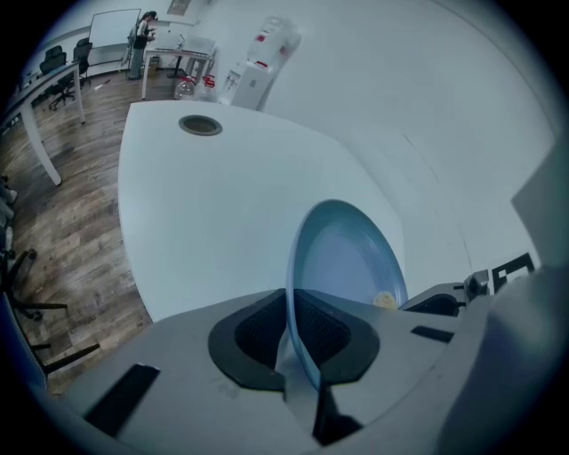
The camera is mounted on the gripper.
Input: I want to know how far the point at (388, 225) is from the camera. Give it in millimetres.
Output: Approximately 416 millimetres
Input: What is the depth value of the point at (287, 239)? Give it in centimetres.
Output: Approximately 14.2 centimetres
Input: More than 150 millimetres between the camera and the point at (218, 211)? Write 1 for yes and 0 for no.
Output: 0
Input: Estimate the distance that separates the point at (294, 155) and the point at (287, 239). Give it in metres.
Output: Approximately 0.190 metres
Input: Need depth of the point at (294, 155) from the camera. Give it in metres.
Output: Approximately 0.252 metres
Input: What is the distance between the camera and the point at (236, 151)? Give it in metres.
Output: Approximately 0.167 metres
